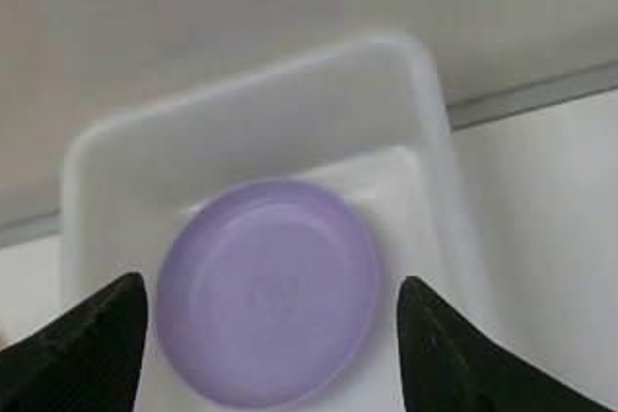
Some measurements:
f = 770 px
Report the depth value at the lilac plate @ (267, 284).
649 millimetres
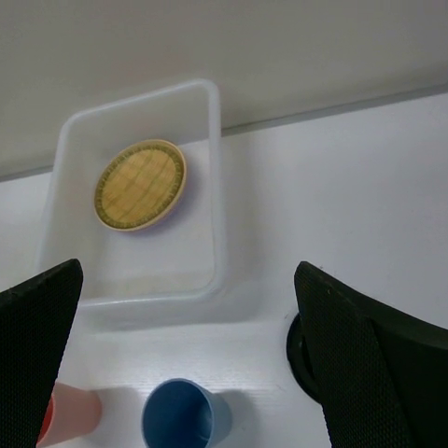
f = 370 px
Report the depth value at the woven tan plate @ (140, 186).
692 millimetres
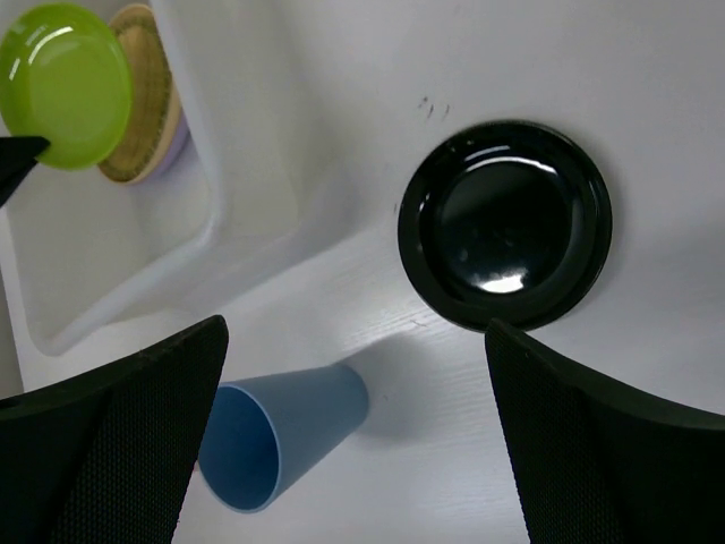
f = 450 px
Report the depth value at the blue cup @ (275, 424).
278 millimetres
